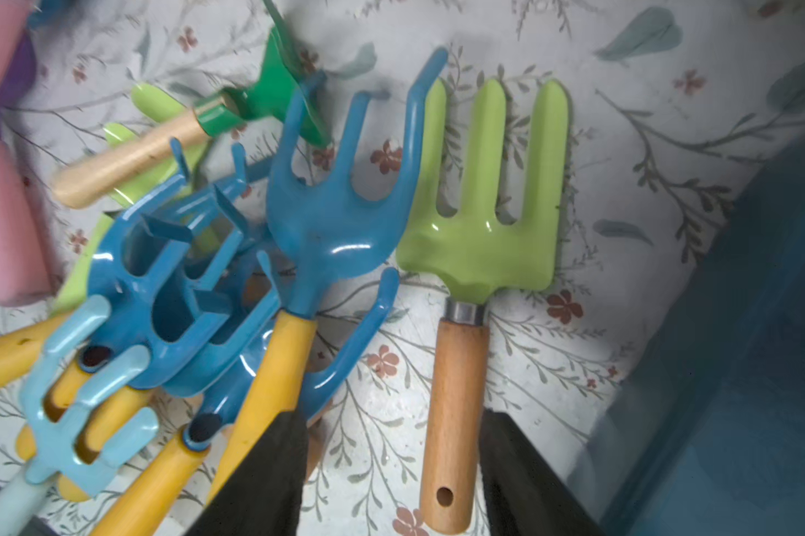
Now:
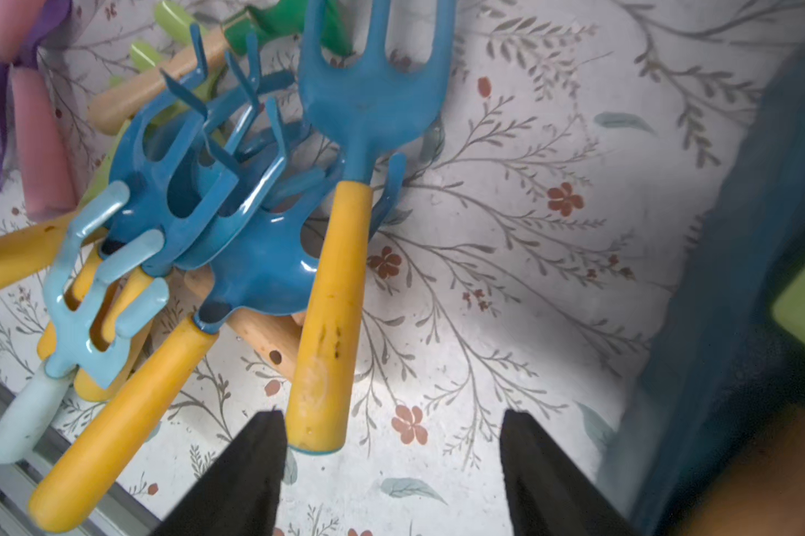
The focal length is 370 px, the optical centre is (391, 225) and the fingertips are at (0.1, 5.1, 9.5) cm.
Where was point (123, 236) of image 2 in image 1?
[107, 342]
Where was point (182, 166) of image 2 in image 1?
[167, 284]
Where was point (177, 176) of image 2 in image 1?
[162, 292]
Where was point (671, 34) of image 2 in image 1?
[670, 144]
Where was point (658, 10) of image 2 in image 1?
[656, 118]
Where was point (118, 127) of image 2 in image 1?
[92, 204]
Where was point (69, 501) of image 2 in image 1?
out of view
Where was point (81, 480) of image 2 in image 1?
out of view
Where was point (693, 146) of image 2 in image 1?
[691, 260]
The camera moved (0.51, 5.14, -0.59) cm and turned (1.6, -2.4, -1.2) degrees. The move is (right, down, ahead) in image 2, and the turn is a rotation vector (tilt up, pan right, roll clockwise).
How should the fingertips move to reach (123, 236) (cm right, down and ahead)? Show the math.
Same point in image 1: (107, 342)
Lens distortion: small
With the camera's turn undone = (107, 342) rotated by (-1.6, 2.4, 1.2) degrees = (126, 344)
Shift in y = 344 - 236 = 108 px
Pixels from centre = 344 - 225 = 119 px
Depth = (focal length * move down - pixels from centre * move ahead) / shift = (370 * 5.14 - 119 * (-0.59)) / 108 = (1901.8 - (-70.21)) / 108 = 1972.01 / 108 = 18.3 cm
Right of the camera = (x - centre x) * depth / focal length = (123 - 391) * 18.3 / 370 = -13.3 cm
Down from the camera = (y - centre y) * depth / focal length = (236 - 225) * 18.3 / 370 = 0.5 cm
Offset = (right, down, depth) - fingertips = (-13.3, 0.5, 18.3) - (0.1, 5.1, 9.5) = (-13.4, -4.6, 8.8) cm
Between the fingers? no
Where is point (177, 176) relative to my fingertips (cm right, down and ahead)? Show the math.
Same point in image 1: (162, 292)
Lens distortion: small
With the camera's turn undone = (162, 292) rotated by (-1.6, 2.4, 1.2) degrees = (180, 296)
Shift in y = 296 - 176 = 120 px
Pixels from centre = 296 - 225 = 71 px
Depth = (focal length * move down - pixels from centre * move ahead) / shift = (370 * 5.14 - 71 * (-0.59)) / 120 = (1901.8 - (-41.89)) / 120 = 1943.69 / 120 = 16.2 cm
Right of the camera = (x - centre x) * depth / focal length = (177 - 391) * 16.2 / 370 = -9.4 cm
Down from the camera = (y - centre y) * depth / focal length = (176 - 225) * 16.2 / 370 = -2.1 cm
Offset = (right, down, depth) - fingertips = (-9.4, -2.1, 16.2) - (0.1, 5.1, 9.5) = (-9.5, -7.2, 6.7) cm
Between the fingers? no
